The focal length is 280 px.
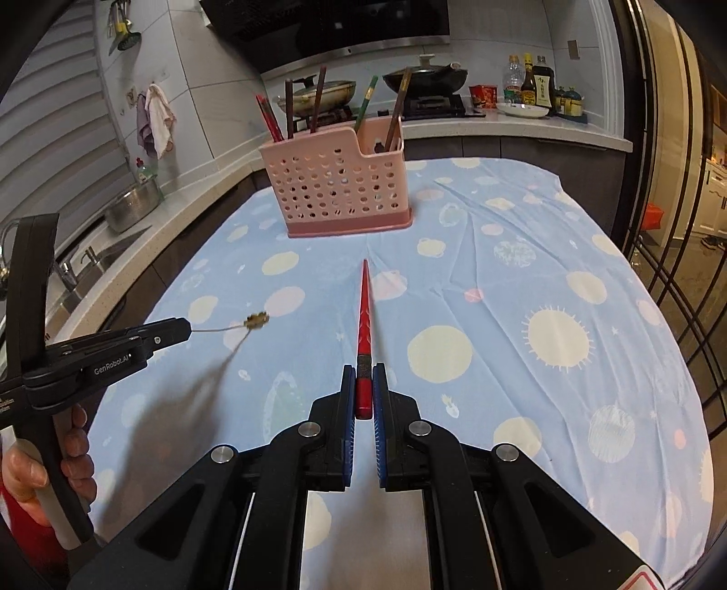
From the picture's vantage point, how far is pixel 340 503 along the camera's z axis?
0.144 m

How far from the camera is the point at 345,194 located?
0.341m

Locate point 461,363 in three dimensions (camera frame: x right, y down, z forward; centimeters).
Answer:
(7.3, 4.5, 20.4)

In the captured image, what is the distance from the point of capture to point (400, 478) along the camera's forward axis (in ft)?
0.201

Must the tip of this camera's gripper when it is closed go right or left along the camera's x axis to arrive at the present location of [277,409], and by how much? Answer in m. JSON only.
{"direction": "left", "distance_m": 0.070}

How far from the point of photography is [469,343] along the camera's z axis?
0.707ft

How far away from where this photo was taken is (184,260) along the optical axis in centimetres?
57.4

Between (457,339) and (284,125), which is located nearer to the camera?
(457,339)

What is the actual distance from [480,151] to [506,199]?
44.4 cm

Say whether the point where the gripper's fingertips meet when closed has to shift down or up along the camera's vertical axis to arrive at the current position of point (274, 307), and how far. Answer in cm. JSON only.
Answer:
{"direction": "up", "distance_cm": 3.3}

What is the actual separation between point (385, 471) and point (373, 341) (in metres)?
0.173

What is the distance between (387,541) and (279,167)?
401 mm

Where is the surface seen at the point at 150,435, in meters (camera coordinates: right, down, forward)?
(-0.213, 0.130, 0.195)

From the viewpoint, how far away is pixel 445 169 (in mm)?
496

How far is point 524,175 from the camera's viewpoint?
0.444 meters

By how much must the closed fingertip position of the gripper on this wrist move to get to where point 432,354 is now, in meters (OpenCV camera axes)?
(0.052, 0.003, 0.087)

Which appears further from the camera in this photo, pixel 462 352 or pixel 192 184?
pixel 192 184

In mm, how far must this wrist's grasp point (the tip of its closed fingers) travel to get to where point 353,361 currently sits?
97

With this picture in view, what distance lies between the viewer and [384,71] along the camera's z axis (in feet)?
3.131

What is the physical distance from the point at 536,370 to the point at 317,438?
0.182 metres

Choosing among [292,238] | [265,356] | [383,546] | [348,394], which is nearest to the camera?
[348,394]

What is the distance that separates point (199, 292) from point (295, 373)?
23.1 cm

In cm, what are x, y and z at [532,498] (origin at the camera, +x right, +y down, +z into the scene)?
(4.1, 4.8, 4.8)

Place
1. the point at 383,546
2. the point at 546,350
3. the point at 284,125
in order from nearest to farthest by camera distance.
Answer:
the point at 383,546
the point at 546,350
the point at 284,125

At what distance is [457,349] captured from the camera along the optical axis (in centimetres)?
21.4

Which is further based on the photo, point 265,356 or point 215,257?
point 215,257

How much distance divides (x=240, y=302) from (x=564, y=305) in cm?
34.9
